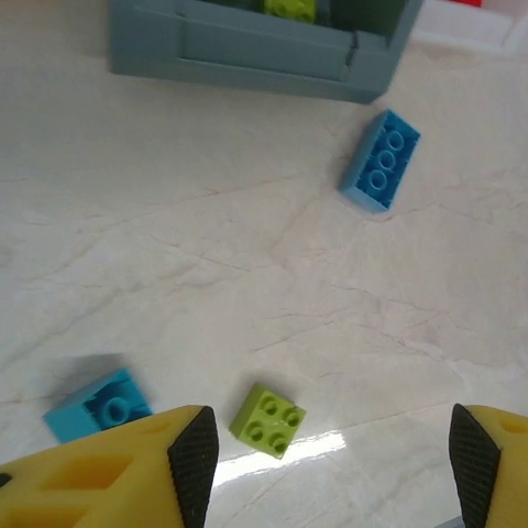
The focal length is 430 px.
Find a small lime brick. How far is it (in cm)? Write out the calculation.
Pixel: (266, 422)
Edges: (241, 407), (293, 437)
Size in the image = sqrt((293 - 241)**2 + (437 - 407)**2) = 60 px
Physical size ~ 3.6 cm
Depth = focal length * physical size / size in the image = 430 * 3.6 / 60 = 25.8 cm
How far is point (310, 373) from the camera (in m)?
0.28
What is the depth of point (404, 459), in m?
0.32
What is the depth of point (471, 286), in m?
0.35
